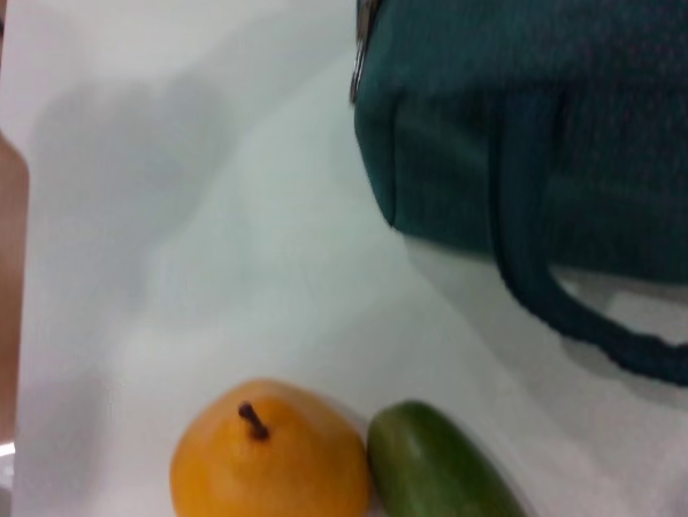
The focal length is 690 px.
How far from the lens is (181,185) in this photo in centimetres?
39.2

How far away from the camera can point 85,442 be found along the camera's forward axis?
34.0 centimetres

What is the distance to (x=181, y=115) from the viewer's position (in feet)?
1.363

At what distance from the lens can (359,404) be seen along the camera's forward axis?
315mm

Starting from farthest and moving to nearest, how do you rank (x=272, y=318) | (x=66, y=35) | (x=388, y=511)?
(x=66, y=35), (x=272, y=318), (x=388, y=511)

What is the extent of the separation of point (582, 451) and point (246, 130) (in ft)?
0.804

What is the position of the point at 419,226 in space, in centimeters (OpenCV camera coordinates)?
(3.4, -1.5, 31.3)

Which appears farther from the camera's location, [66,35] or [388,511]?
[66,35]

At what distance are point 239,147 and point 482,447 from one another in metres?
0.210

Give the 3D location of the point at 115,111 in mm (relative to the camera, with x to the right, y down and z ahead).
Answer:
(-138, -89, 426)

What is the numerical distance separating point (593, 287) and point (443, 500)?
12.0 centimetres

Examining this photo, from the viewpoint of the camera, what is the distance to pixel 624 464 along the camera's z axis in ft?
0.932

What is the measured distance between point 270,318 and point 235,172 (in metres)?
0.093

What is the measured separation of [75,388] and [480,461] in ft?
0.675

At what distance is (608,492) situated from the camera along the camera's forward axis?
28.1cm

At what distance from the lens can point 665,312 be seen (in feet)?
0.980

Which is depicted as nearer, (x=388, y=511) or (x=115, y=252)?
(x=388, y=511)

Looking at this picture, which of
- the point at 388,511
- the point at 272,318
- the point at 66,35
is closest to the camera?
the point at 388,511

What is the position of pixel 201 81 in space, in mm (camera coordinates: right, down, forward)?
(-86, -108, 426)

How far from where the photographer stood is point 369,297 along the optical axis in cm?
34.0

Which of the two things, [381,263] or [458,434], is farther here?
[381,263]

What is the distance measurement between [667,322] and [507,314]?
0.219 ft

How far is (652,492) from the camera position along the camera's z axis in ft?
0.911
